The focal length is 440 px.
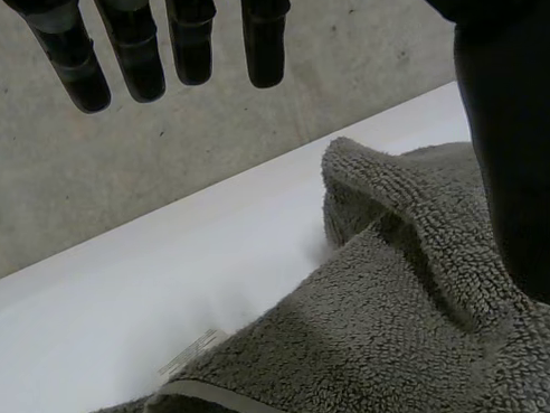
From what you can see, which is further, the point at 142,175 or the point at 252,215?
the point at 142,175

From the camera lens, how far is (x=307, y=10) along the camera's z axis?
674 millimetres

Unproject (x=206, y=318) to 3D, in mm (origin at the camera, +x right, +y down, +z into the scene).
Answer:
(-58, 95, 368)

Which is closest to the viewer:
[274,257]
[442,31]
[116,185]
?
[274,257]

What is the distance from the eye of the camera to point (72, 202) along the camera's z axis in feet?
2.031

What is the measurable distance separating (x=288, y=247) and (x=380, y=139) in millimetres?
291

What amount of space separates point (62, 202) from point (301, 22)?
438 mm

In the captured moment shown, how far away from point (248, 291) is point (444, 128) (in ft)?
1.310

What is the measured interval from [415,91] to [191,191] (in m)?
0.425

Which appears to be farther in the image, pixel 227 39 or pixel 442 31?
pixel 442 31

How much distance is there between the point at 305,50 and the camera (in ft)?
2.257

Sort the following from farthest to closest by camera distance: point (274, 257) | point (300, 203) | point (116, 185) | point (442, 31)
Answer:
1. point (442, 31)
2. point (116, 185)
3. point (300, 203)
4. point (274, 257)

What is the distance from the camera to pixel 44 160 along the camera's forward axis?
0.595 m

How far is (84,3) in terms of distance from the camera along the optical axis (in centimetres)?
56.7

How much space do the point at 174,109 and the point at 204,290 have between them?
32.7 centimetres

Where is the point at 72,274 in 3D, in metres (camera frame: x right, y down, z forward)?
(-0.250, 0.084, 0.536)

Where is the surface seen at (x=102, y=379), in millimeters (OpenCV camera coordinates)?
(-134, 134, 333)

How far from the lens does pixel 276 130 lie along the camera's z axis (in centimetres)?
70.1

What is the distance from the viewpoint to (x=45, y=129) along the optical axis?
1.925 feet

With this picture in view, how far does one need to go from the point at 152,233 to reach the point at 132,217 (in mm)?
93

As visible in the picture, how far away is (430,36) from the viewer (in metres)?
0.759

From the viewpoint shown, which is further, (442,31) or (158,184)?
(442,31)

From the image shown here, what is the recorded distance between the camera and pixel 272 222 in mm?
492
